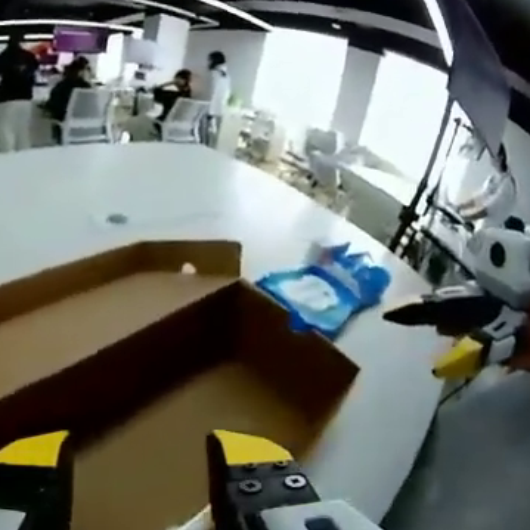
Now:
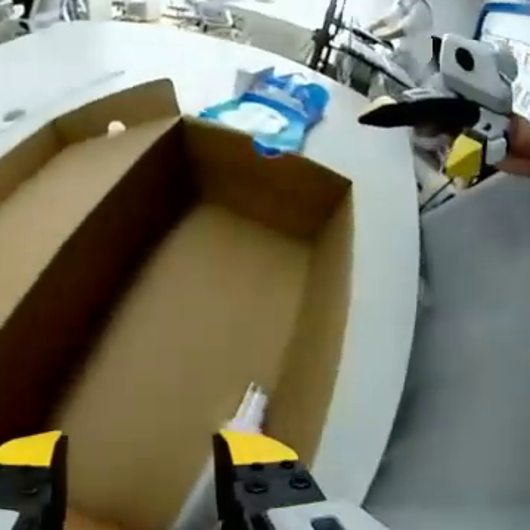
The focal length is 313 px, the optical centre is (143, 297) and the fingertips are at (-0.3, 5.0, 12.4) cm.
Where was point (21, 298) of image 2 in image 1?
[47, 376]
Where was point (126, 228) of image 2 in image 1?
[160, 355]
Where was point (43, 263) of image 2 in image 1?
[79, 357]
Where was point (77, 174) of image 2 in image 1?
[139, 298]
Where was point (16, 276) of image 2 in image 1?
[53, 358]
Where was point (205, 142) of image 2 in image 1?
[251, 307]
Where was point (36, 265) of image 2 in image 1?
[73, 356]
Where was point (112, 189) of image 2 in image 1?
[158, 322]
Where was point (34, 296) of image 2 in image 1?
[55, 380]
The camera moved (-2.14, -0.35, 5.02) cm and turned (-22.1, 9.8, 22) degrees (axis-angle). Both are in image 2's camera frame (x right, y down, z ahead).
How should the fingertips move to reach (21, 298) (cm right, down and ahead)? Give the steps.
Match in image 1: (47, 376)
Lens distortion: too large to triangulate
Depth by eye ≈ 14.7 cm
Right of the camera ≈ -6.1 cm
Down from the camera ≈ 0.1 cm
From the fingertips = (right, down, depth) - fingertips = (-6.1, 0.1, 14.7) - (-0.3, 5.0, 12.4) = (-5.8, -4.9, 2.3) cm
Would closing now pinch that exact spot? no
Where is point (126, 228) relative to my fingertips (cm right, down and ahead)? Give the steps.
Match in image 1: (160, 355)
Lens distortion: small
Corrected for the turn = (160, 355) rotated by (22.1, -9.8, -22) degrees = (104, 235)
Shift in x = 104 - 126 = -22 px
Pixels from centre = 104 - 143 = -39 px
Depth = (focal length * move right - pixels from centre * move ahead) / shift = (313 * (-2.14) - (-39) * 5.02) / (-22) = (-669.82 - (-195.78)) / (-22) = -474.04 / (-22) = 21.5 cm
Right of the camera ≈ -1.2 cm
Down from the camera ≈ -4.9 cm
From the fingertips = (right, down, depth) - fingertips = (-1.2, -4.9, 21.5) - (-0.3, 5.0, 12.4) = (-0.9, -9.9, 9.1) cm
Would closing now pinch that exact spot? no
